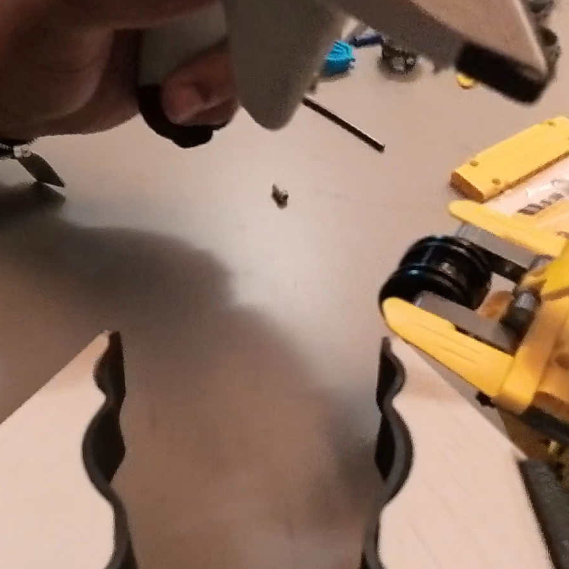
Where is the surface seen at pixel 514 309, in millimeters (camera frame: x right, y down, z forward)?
(65, 10, 151)

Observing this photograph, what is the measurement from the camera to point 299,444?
7.74 inches

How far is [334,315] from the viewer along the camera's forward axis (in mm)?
238

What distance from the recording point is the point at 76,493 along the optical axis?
0.075 meters

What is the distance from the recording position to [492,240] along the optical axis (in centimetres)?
17.3

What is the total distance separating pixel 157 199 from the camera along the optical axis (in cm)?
27.4

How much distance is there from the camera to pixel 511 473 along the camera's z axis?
0.084 metres

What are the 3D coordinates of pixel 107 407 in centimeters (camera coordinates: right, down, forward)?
(-3.6, 2.5, 9.8)

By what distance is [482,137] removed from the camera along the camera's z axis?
330 millimetres

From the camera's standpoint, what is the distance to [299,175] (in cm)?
29.5

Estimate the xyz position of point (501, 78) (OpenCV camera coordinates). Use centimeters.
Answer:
(3.7, -3.3, 10.1)

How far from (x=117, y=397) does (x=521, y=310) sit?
11.4 cm

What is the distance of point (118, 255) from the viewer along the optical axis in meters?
0.248
